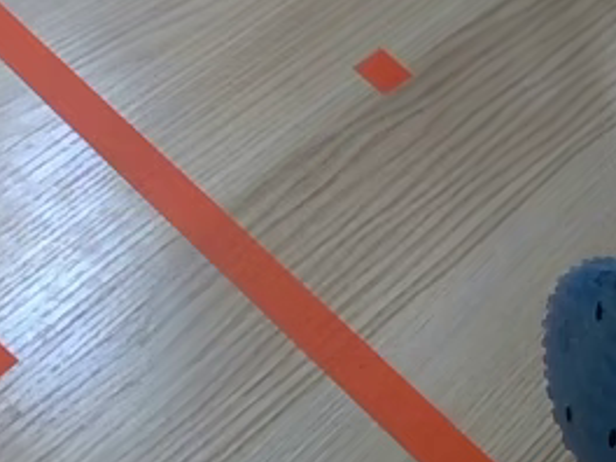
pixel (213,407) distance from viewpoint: 12.6 inches
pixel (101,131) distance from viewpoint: 14.8 inches
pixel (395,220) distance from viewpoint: 14.8 inches
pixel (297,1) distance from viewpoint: 17.1 inches
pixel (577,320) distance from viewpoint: 4.5 inches
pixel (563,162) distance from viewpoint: 16.0 inches
